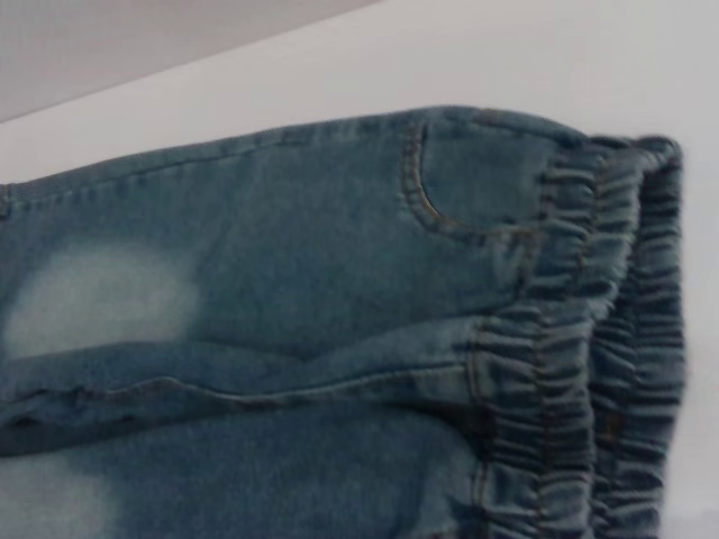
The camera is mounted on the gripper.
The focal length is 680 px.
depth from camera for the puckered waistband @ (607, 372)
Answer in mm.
Roughly 272 millimetres.
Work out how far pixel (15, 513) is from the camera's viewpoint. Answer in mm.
Maybe 402 millimetres.
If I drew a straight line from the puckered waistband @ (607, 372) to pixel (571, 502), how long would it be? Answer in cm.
I get 5.3 centimetres.
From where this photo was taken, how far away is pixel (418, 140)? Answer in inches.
Maybe 14.3 inches.
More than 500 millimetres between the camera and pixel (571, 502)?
no
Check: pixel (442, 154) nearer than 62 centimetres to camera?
yes
